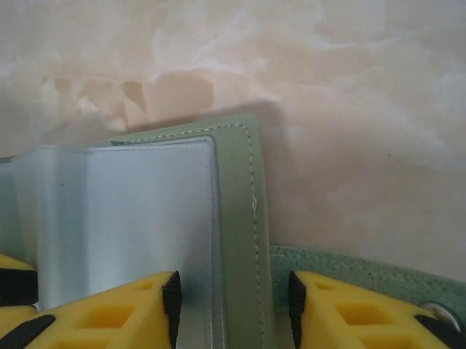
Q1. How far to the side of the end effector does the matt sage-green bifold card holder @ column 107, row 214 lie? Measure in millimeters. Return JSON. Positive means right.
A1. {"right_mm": -48}

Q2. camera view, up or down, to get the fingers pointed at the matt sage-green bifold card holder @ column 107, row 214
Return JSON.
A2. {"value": "up"}

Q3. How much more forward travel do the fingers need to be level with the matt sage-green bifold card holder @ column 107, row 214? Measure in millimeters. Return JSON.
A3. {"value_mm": 22}

